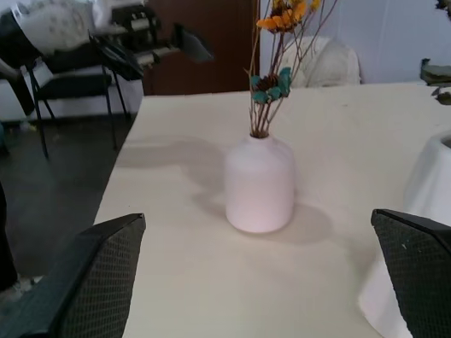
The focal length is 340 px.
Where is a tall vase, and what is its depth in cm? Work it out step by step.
Position in the image: (259, 177)
Opposite edges: (260, 139), (260, 232)
Size in the image = 232 − 139 = 93 px
Real size ≈ 9.0 cm
Distance = focal length × real size / size in the image = 340 × 9.0 / 93 = 32.9 cm
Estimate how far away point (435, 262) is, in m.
0.074
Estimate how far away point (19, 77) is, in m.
0.356
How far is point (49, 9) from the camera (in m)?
0.322
